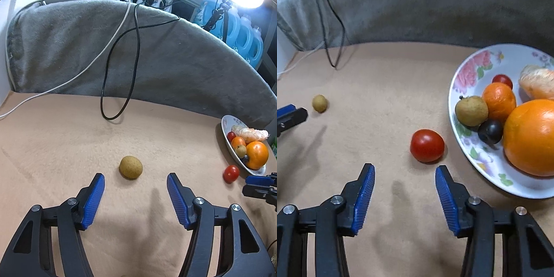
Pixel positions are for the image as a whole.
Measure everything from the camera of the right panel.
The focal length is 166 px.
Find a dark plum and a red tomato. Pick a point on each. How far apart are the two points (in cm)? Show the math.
Dark plum: at (490, 131), depth ~ 12.6 cm
Red tomato: at (427, 145), depth ~ 14.4 cm
Difference in the image plane ~ 5.4 cm
Depth difference = 14.4 - 12.6 = 1.8 cm
Distance = sqrt(difference in the image plane**2 + depth difference**2) = sqrt(5.4**2 + 1.8**2) = 5.7 cm
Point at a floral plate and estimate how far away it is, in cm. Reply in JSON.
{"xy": [471, 65], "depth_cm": 16.8}
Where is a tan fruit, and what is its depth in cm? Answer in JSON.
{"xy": [471, 111], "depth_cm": 12.8}
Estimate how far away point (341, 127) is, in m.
0.210
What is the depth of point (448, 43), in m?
0.232
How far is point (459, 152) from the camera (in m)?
0.156
